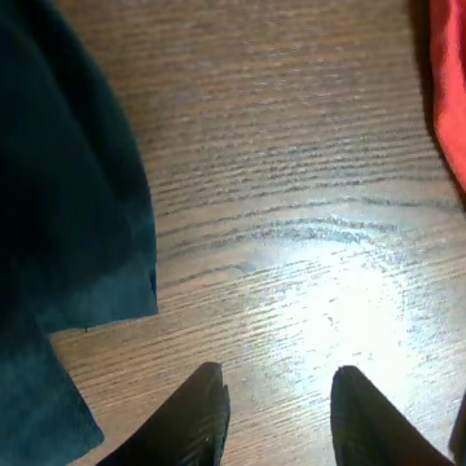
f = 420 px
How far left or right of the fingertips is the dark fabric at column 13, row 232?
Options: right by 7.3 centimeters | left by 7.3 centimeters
left by 7.3 centimeters
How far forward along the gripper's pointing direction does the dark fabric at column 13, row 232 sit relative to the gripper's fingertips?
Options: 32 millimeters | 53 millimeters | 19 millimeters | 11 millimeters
32 millimeters
